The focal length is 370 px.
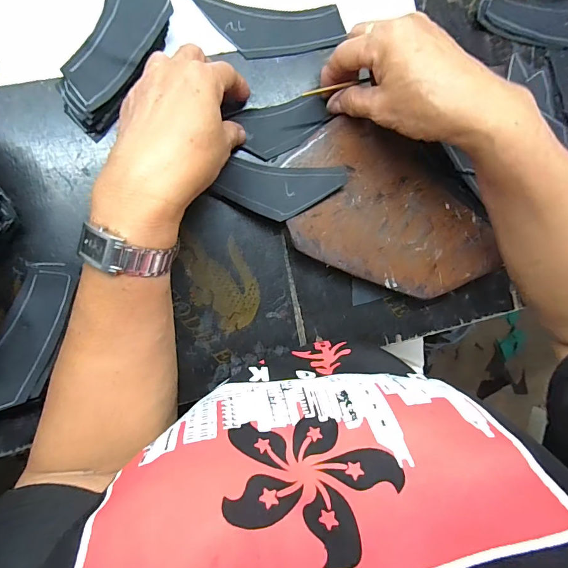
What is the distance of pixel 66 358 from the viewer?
22.6cm

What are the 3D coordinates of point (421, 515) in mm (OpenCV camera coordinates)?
(62, 106, 180)

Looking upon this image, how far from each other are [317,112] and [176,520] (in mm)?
306

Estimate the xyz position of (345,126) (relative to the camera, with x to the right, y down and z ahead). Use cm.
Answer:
(5.0, -13.4, 31.6)

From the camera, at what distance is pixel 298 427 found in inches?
8.64

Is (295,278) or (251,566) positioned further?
(295,278)

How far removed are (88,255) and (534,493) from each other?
0.250 m

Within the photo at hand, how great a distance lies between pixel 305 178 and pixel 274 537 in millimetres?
237

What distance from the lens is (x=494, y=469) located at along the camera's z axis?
19.2cm

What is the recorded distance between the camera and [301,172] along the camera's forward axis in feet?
0.985

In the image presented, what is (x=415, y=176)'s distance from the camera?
33.2 centimetres

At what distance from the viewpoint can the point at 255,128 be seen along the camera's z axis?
12.34 inches

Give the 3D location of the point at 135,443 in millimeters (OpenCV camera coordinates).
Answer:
(-96, 101, 237)

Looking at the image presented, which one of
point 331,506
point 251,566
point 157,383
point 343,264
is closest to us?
point 251,566

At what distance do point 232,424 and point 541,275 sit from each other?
0.244 metres

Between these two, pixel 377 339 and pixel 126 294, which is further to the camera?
pixel 377 339

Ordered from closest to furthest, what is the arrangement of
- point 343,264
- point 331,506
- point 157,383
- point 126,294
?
point 331,506
point 126,294
point 157,383
point 343,264

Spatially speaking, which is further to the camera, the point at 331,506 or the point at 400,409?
the point at 400,409

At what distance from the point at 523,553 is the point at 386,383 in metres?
0.103

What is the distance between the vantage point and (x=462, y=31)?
359 mm

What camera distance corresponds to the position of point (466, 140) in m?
0.251

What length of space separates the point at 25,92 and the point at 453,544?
383 millimetres

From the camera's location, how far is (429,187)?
1.096 ft
